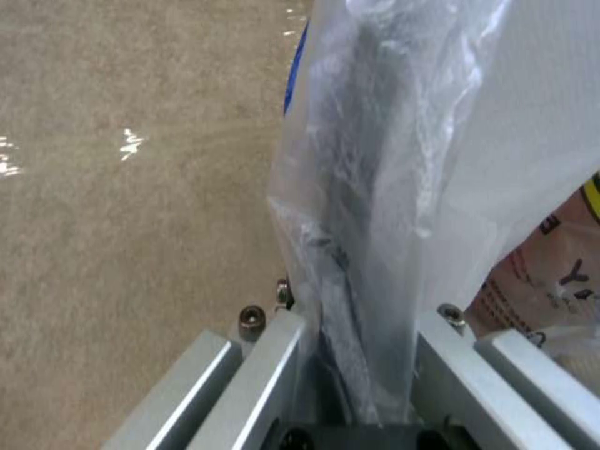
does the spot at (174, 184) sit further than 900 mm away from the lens No
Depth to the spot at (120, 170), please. About 407 mm
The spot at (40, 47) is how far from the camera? About 435 mm
